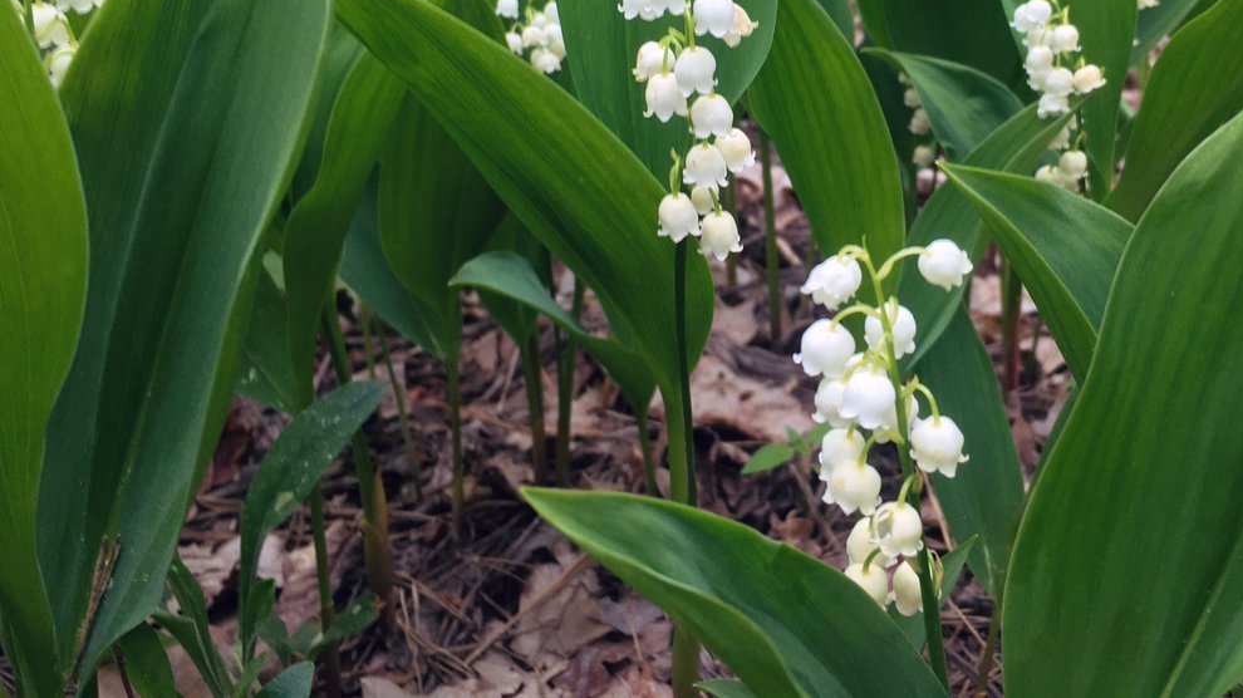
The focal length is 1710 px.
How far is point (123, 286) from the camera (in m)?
0.324
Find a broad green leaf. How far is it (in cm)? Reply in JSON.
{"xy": [183, 170], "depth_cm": 32.5}
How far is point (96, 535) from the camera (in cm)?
33.0
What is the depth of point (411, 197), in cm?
43.0
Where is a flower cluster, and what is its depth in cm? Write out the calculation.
Pixel: (880, 417)
Endpoints: (861, 247), (902, 613)
Span in the image = √((902 - 861)² + (613 - 247)²) = 368 px
Real span ≈ 6.2 cm
Distance = focal length · real span / span in the image = 1710 · 6.2 / 368 = 28.8 cm
